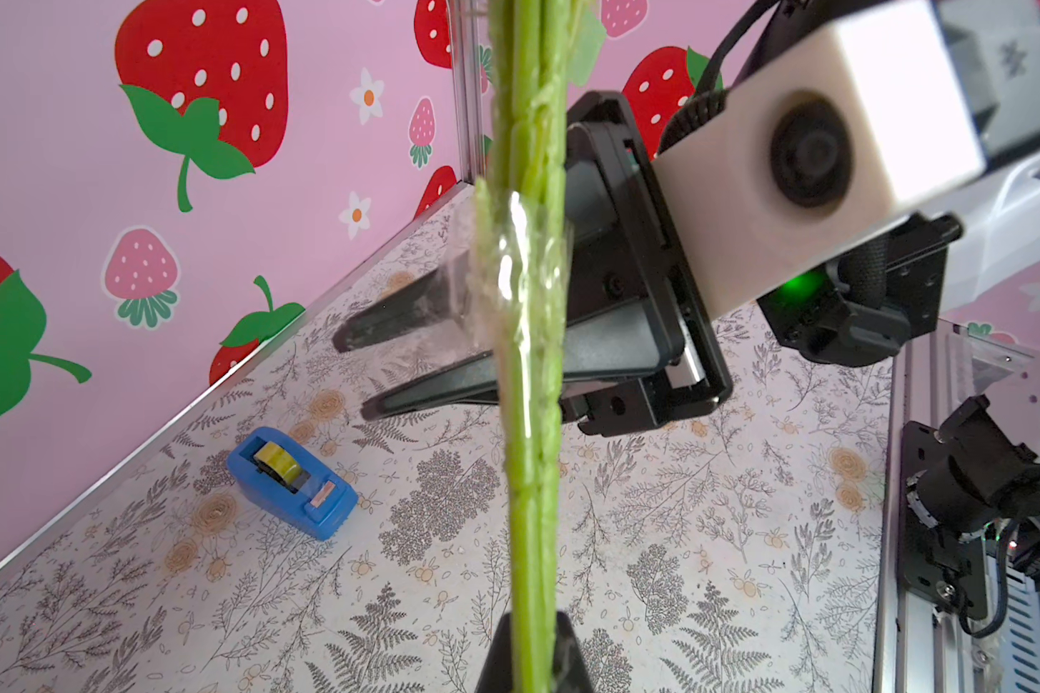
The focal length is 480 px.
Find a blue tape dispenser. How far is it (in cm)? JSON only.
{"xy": [286, 479], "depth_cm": 44.7}
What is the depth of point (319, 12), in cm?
52.7
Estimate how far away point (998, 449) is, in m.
0.408
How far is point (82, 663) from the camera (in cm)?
39.3
